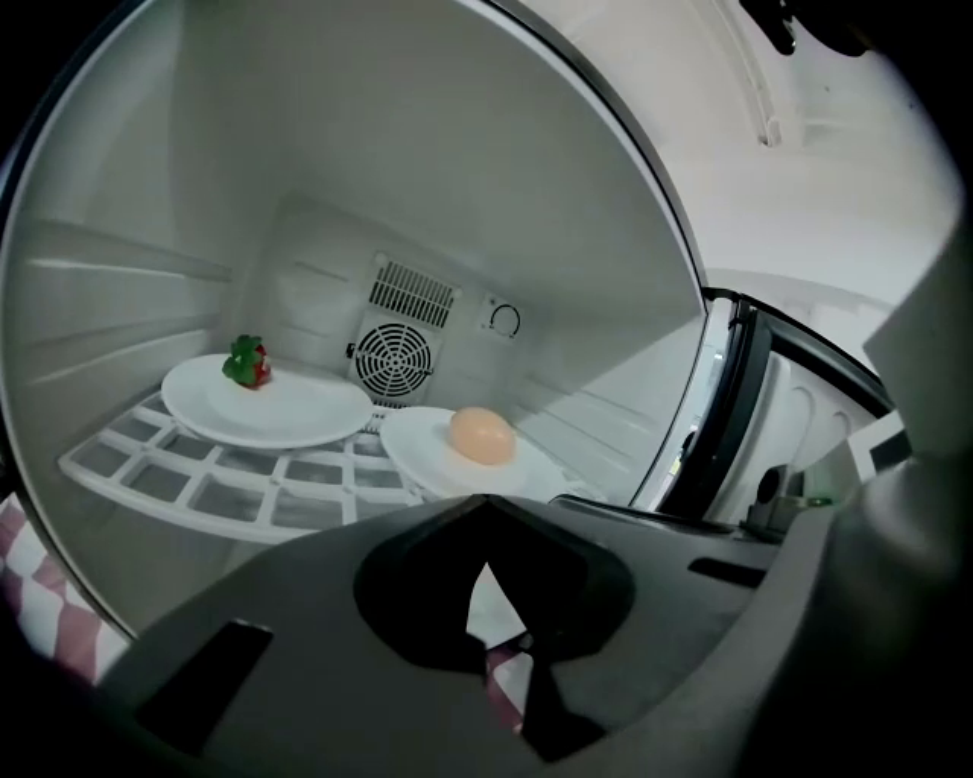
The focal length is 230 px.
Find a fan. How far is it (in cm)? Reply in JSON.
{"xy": [394, 360], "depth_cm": 22.7}
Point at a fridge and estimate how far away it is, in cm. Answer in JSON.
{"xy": [455, 183], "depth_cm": 11.3}
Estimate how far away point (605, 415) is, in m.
0.212
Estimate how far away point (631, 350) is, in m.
0.201
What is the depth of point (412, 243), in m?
0.209
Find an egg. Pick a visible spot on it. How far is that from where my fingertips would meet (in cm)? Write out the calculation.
Where the fingertips would meet: at (501, 491), depth ≈ 11.0 cm
Egg: at (481, 435), depth ≈ 16.8 cm
Forward = object depth - fingertip depth = 16.8 - 11.0 = 5.8 cm
Right of the fingertips ≈ -1.1 cm
Down from the fingertips ≈ -1.7 cm
Straight-line distance = √(forward² + right² + down²) = √(5.8² + (-1.1)² + (-1.7)²) = 6.1 cm
